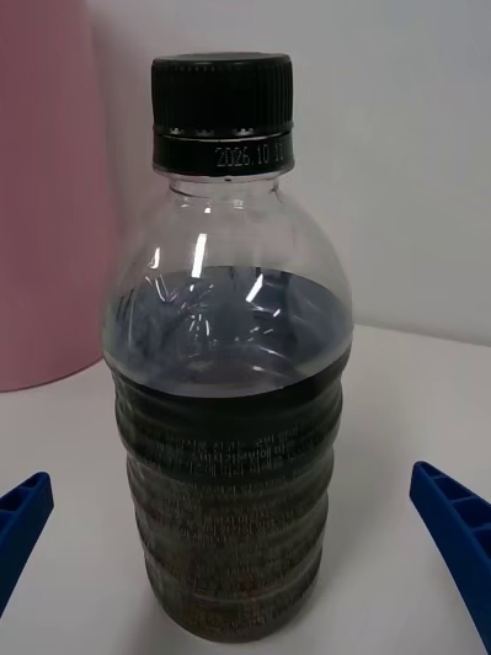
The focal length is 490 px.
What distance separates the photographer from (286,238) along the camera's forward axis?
0.345 m

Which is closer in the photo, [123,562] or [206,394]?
[206,394]

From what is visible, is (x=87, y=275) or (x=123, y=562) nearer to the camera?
(x=123, y=562)

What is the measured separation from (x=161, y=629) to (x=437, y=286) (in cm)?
26.4

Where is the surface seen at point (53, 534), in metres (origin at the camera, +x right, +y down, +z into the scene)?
(-0.085, 0.092, 0.207)

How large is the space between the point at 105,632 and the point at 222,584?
60mm

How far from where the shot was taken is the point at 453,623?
0.577 ft

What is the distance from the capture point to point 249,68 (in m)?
0.093

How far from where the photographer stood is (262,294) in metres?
0.111

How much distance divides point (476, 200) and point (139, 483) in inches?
10.35

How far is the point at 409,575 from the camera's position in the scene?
0.629 feet

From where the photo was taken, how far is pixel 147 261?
4.57 inches

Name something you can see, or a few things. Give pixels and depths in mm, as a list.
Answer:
- bottle (235, 441): 115 mm

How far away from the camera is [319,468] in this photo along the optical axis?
0.139 m

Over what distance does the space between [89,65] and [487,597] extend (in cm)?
29.4

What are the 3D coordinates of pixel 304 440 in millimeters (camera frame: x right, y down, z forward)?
(15, 29, 125)

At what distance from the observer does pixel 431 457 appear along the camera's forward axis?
0.247m

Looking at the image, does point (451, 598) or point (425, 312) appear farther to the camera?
point (425, 312)
